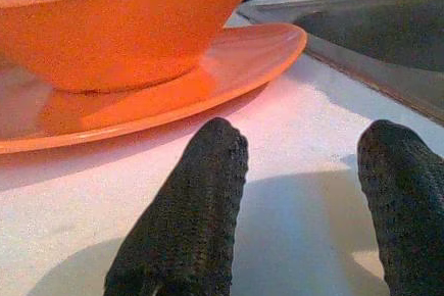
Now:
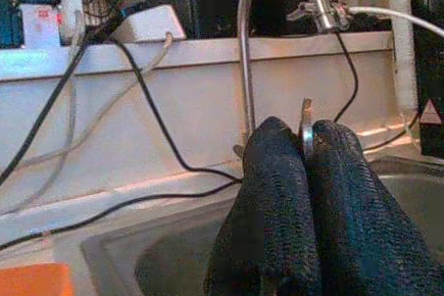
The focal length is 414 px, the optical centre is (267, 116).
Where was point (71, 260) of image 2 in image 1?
[231, 17]
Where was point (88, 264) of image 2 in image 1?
[247, 19]
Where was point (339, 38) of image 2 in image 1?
out of view
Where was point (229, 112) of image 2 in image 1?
out of view
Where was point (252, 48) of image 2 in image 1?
out of view
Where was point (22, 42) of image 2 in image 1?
out of view
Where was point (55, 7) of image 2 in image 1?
out of view
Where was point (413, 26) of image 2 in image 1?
out of view
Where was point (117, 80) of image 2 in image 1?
out of view
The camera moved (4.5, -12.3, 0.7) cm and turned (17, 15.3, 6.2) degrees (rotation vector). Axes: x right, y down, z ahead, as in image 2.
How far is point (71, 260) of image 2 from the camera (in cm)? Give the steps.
Match in image 1: (231, 17)
Lens distortion: small
Corrected for the turn = (231, 17) rotated by (-17, -15.3, -6.2) degrees = (112, 151)
Shift in y = 151 - 260 = -109 px
Pixels from centre = 151 - 116 = 35 px
Depth = (focal length * move down - pixels from centre * move ahead) / shift = (414 * (-12.3) - 35 * 0.7) / (-109) = (-5092.2 - 24.5) / (-109) = -5116.7 / (-109) = 46.9 cm
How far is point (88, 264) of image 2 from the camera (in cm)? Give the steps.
Match in image 1: (247, 19)
Lens distortion: small
Corrected for the turn = (247, 19) rotated by (-17, -15.3, -6.2) degrees = (129, 151)
Shift in y = 151 - 264 = -113 px
Pixels from centre = 151 - 116 = 35 px
Depth = (focal length * move down - pixels from centre * move ahead) / shift = (414 * (-12.3) - 35 * 0.7) / (-113) = (-5092.2 - 24.5) / (-113) = -5116.7 / (-113) = 45.3 cm
